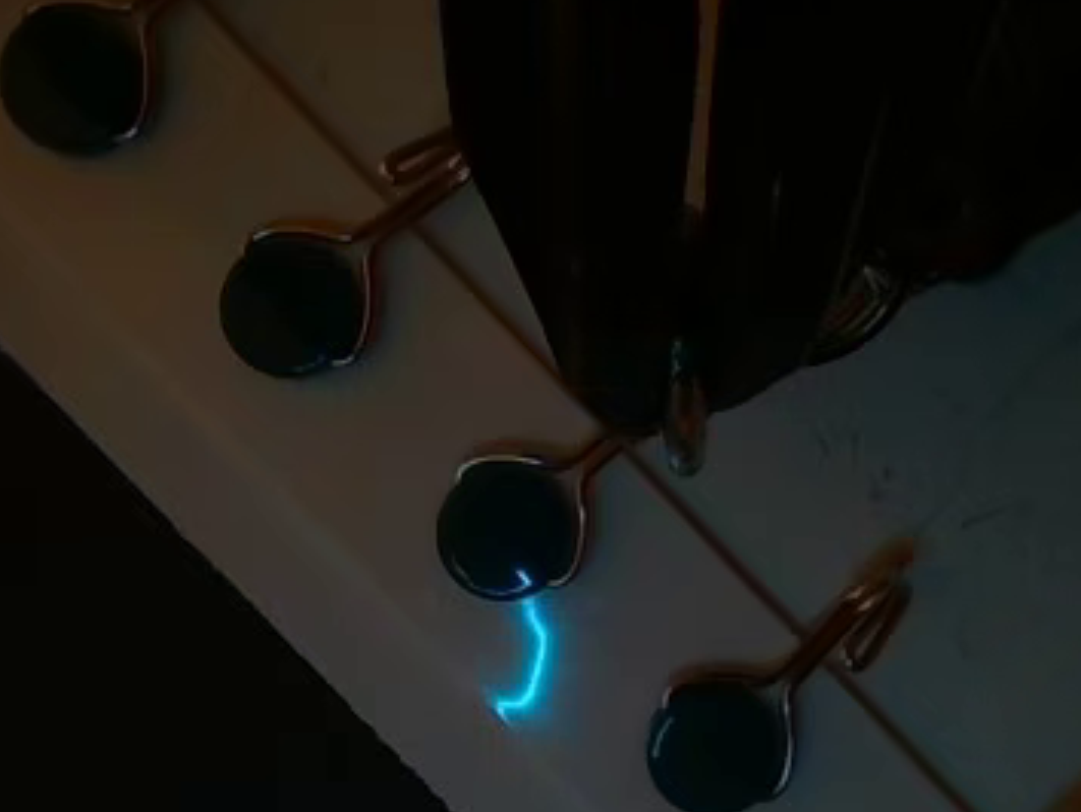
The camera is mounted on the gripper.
What depth would a depth sensor at the camera report for the hook cap at (x=505, y=526)? [centimetres] A rough figure will do. Answer in JSON. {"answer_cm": 17}
I'm curious how wide the hook cap at (x=505, y=526) is. [centimetres] A rough figure will do. Answer in JSON. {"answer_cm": 2}
